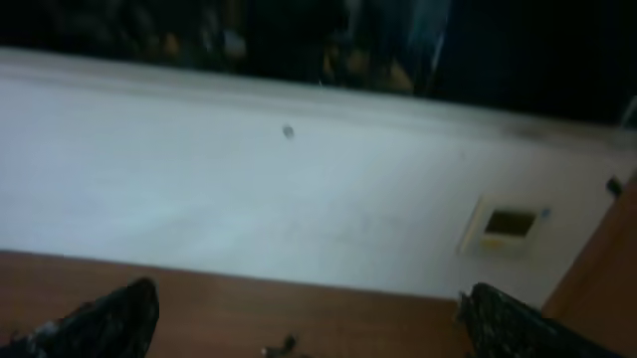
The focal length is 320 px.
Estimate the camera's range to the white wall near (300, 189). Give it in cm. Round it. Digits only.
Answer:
56
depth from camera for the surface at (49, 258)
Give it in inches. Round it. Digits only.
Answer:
25
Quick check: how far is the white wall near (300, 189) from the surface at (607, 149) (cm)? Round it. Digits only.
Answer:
50
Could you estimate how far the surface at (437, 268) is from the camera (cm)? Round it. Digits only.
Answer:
64
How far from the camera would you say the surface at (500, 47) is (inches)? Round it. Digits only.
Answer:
19
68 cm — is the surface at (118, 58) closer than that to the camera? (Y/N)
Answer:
Y
